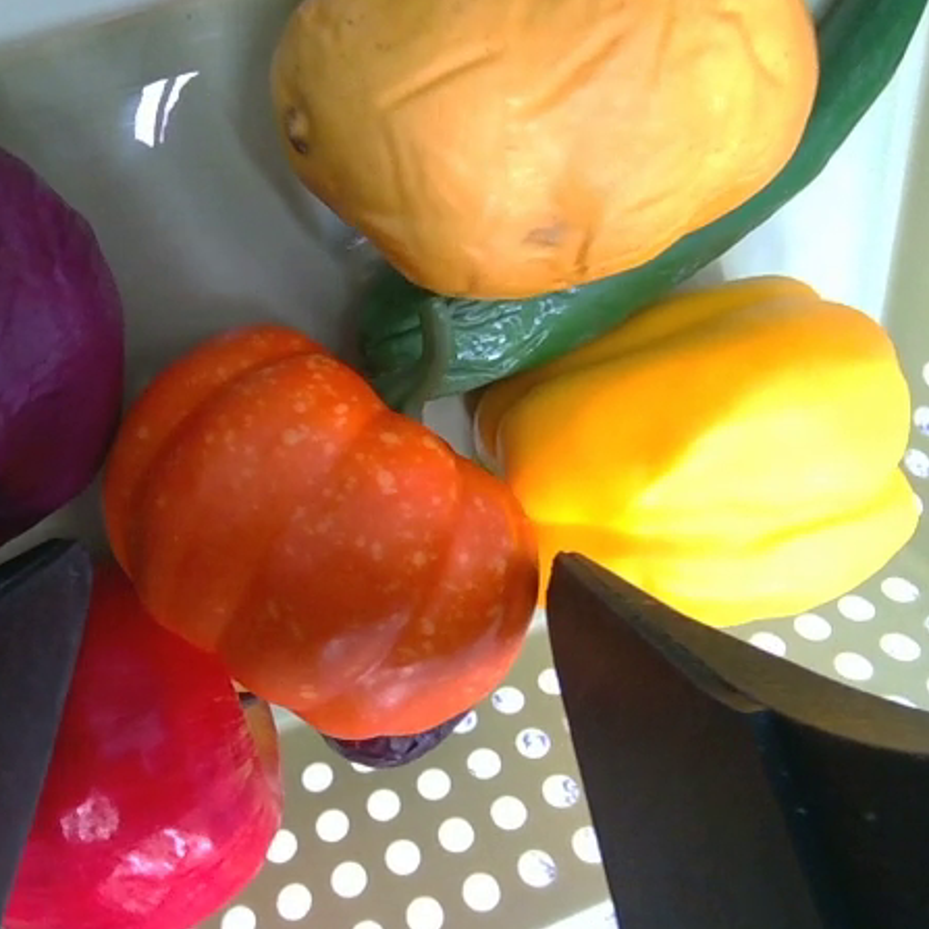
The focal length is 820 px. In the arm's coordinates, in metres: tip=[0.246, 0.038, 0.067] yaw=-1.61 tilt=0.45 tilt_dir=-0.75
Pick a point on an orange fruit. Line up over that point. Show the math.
Orange fruit: at (547, 107)
Where the gripper would land: (309, 571)
Gap right in the image ≈ 0.033 m
Gap up in the image ≈ 0.078 m
Image right, in the arm's axes = (cos(yaw), sin(yaw)) = (cos(-1.61), sin(-1.61)) = (-0.039, -0.999)
Image up, in the arm's axes = (-sin(yaw), cos(yaw)) = (0.999, -0.039)
Move = gap right × image right + gap up × image up = 0.033 × (-0.039, -0.999) + 0.078 × (0.999, -0.039) = (0.077, -0.036) m
Target = tip + move = (0.246, 0.038) + (0.077, -0.036) = (0.323, 0.002) m
Distance to move = √(0.077² + (-0.036)²) = 0.085 m
Lined up before the move (within 0.02 m)? 0.085 ≥ 0.02, so no
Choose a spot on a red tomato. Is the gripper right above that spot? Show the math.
Red tomato: at (142, 792)
Where the gripper would land: (309, 571)
Gap right in the image ≈ -0.036 m
Gap up in the image ≈ -0.027 m
Image right, in the arm's axes = (cos(yaw), sin(yaw)) = (cos(-1.61), sin(-1.61)) = (-0.039, -0.999)
Image up, in the arm's axes = (-sin(yaw), cos(yaw)) = (0.999, -0.039)
Move = gap right × image right + gap up × image up = -0.036 × (-0.039, -0.999) + (-0.027) × (0.999, -0.039) = (-0.026, 0.037) m
Target = tip + move = (0.246, 0.038) + (-0.026, 0.037) = (0.220, 0.075) m
Distance to move = √((-0.026)² + 0.037²) = 0.045 m
Lined up (within 0.02 m)? 0.045 ≥ 0.02, so no
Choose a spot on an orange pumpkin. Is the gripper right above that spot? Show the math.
Orange pumpkin: at (319, 553)
Where the gripper would land: (309, 571)
Gap right in the image ≈ -0.004 m
Gap up in the image ≈ 0.021 m
Image right, in the arm's axes = (cos(yaw), sin(yaw)) = (cos(-1.61), sin(-1.61)) = (-0.039, -0.999)
Image up, in the arm's axes = (-sin(yaw), cos(yaw)) = (0.999, -0.039)
Move = gap right × image right + gap up × image up = -0.004 × (-0.039, -0.999) + 0.021 × (0.999, -0.039) = (0.021, 0.003) m
Target = tip + move = (0.246, 0.038) + (0.021, 0.003) = (0.267, 0.041) m
Distance to move = √(0.021² + 0.003²) = 0.021 m
Lined up (within 0.02 m)? 0.021 ≥ 0.02, so no
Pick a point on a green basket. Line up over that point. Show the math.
Green basket: at (464, 876)
Where the gripper would land: (309, 571)
Gap right in the image ≈ 0.036 m
Gap up in the image ≈ -0.102 m
Image right, in the arm's axes = (cos(yaw), sin(yaw)) = (cos(-1.61), sin(-1.61)) = (-0.039, -0.999)
Image up, in the arm's axes = (-sin(yaw), cos(yaw)) = (0.999, -0.039)
Move = gap right × image right + gap up × image up = 0.036 × (-0.039, -0.999) + (-0.102) × (0.999, -0.039) = (-0.103, -0.032) m
Target = tip + move = (0.246, 0.038) + (-0.103, -0.032) = (0.143, 0.006) m
Distance to move = √((-0.103)² + (-0.032)²) = 0.108 m
Lined up before the move (within 0.02 m)? 0.108 ≥ 0.02, so no
